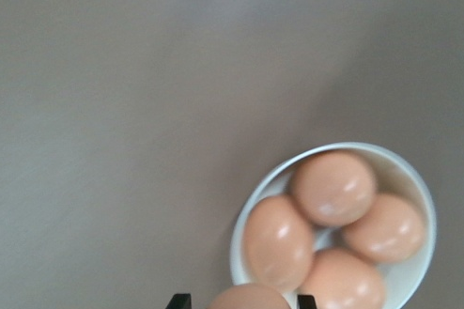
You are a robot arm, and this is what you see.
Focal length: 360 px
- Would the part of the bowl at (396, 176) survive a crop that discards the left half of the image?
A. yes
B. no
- A
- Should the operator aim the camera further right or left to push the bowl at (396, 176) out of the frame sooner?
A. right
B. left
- B
